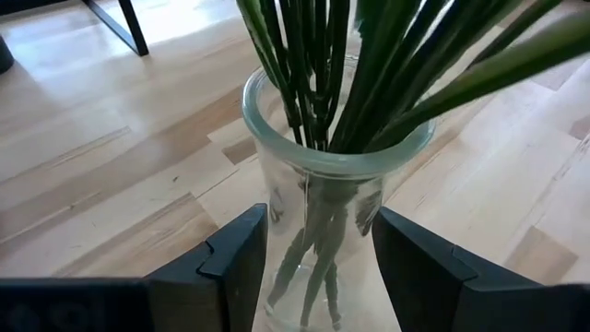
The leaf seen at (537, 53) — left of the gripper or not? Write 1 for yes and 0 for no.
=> 0
